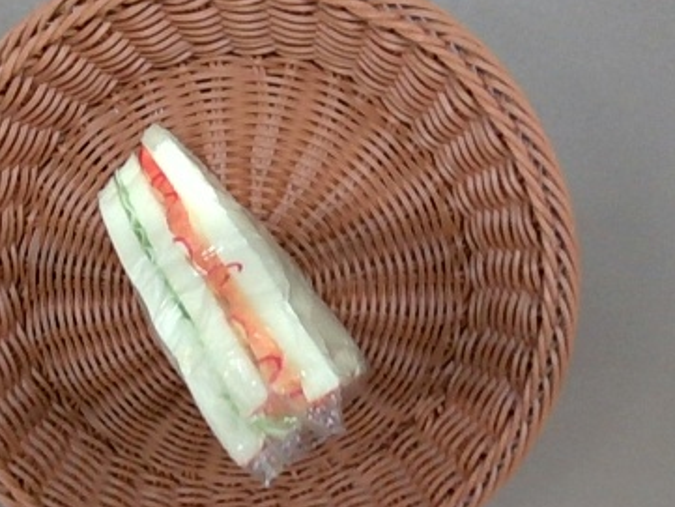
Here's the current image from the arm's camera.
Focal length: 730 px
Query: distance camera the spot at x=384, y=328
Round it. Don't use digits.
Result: thirty-six centimetres
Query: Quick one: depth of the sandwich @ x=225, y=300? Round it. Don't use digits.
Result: twenty-six centimetres
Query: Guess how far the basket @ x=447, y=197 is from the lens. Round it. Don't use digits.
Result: thirty-five centimetres
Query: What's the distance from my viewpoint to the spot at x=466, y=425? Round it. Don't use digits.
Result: thirty-five centimetres
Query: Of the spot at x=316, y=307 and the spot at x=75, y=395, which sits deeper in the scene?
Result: the spot at x=75, y=395
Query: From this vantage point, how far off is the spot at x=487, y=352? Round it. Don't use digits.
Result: thirty-five centimetres
